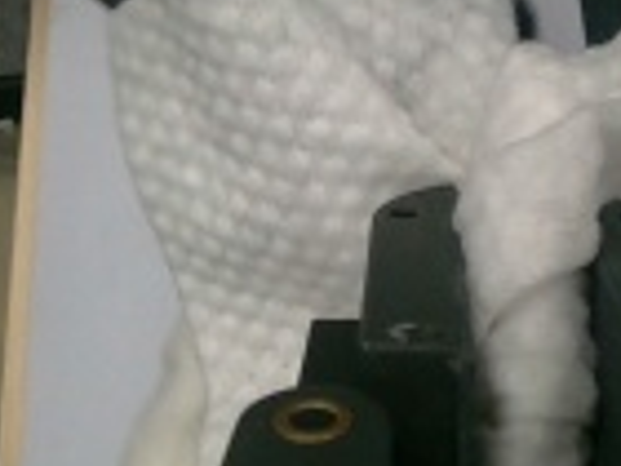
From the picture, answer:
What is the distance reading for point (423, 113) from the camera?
0.106m

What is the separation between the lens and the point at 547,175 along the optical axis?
0.088 metres

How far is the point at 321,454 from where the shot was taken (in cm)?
6.6

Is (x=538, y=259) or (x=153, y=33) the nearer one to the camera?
(x=538, y=259)

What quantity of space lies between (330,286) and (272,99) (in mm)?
23

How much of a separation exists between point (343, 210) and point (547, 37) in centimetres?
19.9

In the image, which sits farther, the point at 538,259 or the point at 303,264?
the point at 303,264

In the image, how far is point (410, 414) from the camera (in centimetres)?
7.4

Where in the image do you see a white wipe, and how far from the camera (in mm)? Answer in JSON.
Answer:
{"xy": [321, 130], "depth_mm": 103}

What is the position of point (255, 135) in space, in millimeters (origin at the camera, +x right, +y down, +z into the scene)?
(-6, -11, 107)

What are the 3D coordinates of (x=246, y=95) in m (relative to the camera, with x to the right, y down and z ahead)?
(-0.007, -0.015, 0.106)

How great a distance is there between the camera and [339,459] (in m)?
0.065

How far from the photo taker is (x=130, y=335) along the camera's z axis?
10.57 inches

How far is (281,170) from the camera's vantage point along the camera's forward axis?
0.350ft

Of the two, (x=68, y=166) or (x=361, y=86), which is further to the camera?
(x=68, y=166)

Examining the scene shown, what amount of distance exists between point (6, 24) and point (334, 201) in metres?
1.075

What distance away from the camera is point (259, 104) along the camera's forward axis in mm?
105
